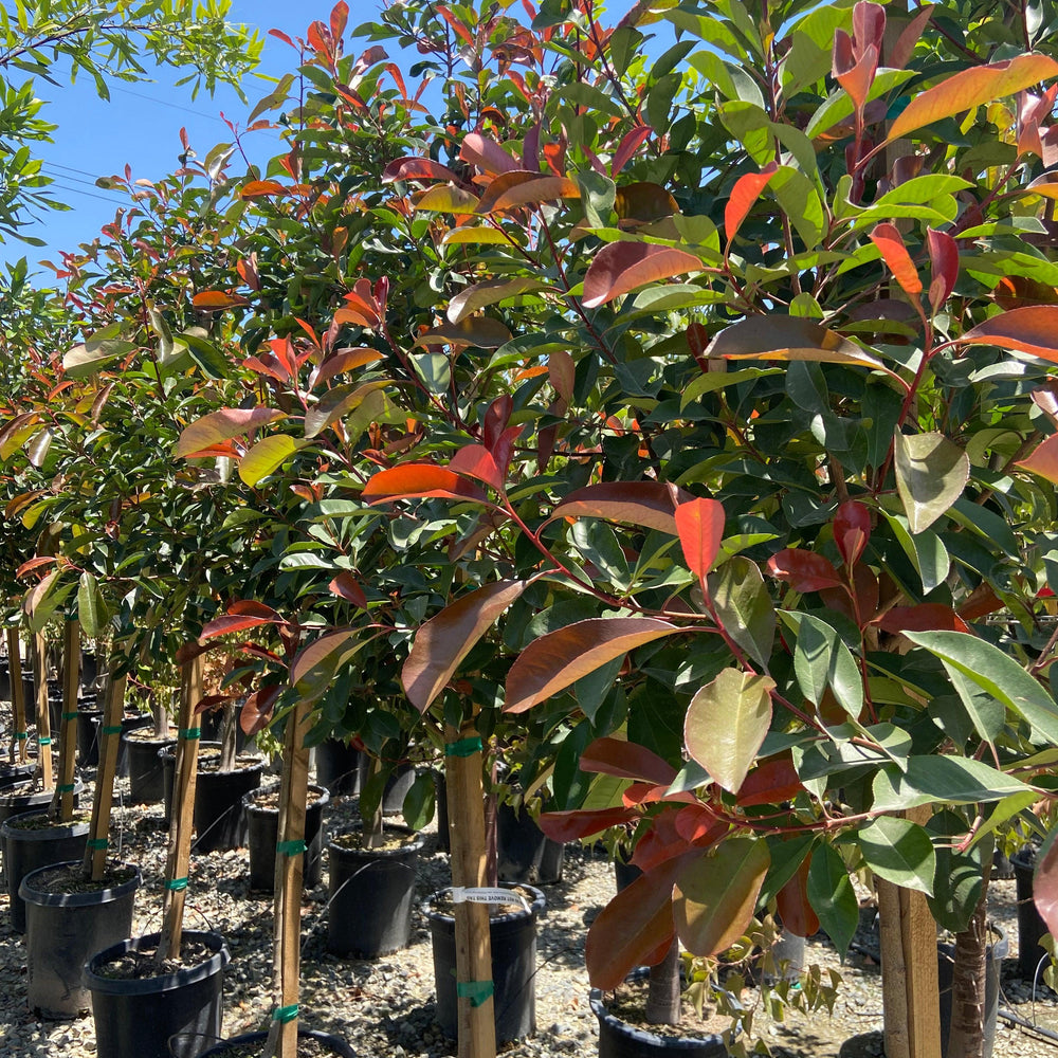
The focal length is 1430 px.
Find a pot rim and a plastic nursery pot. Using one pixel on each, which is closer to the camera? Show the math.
Pot rim: at (162, 979), depth ≈ 368.4 cm
Plastic nursery pot: at (503, 963), depth ≈ 405.7 cm
Compare the depths: 368.4 < 405.7
Closer to the camera: pot rim
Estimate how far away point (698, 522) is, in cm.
177.2
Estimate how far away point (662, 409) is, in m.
2.000
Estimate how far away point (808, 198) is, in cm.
182.8
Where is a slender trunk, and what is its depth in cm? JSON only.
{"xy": [664, 989], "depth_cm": 337.8}
